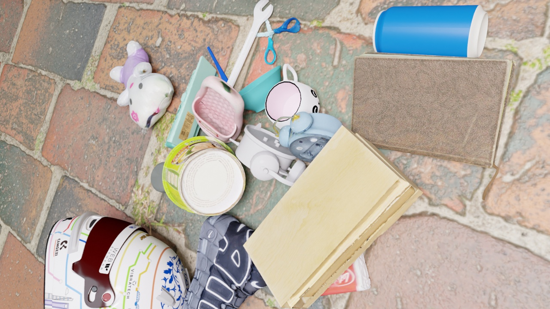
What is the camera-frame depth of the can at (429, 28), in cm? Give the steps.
Edge pixels: (373, 31), (487, 31)
True size across the line of sight ≈ 16.9 cm
Apparent size = 487 - 373 = 114 px
Focal length ≈ 390 px
Depth = focal length * true size / apparent size = 390 * 16.9 / 114 = 57.8 cm
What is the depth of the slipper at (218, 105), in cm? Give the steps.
Edge pixels: (217, 77), (218, 139)
True size across the line of sight ≈ 11.3 cm
Apparent size = sqrt((218 - 217)^2 + (139 - 77)^2) = 62 px
Depth = focal length * true size / apparent size = 390 * 11.3 / 62 = 71.1 cm
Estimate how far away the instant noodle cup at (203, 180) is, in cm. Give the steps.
Edge pixels: (161, 176), (245, 176)
True size across the line of sight ≈ 15.2 cm
Apparent size = 245 - 161 = 84 px
Depth = focal length * true size / apparent size = 390 * 15.2 / 84 = 70.6 cm
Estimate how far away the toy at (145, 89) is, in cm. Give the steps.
Edge pixels: (115, 67), (159, 119)
True size across the line of sight ≈ 16.0 cm
Apparent size = sqrt((159 - 115)^2 + (119 - 67)^2) = 68 px
Depth = focal length * true size / apparent size = 390 * 16.0 / 68 = 91.8 cm
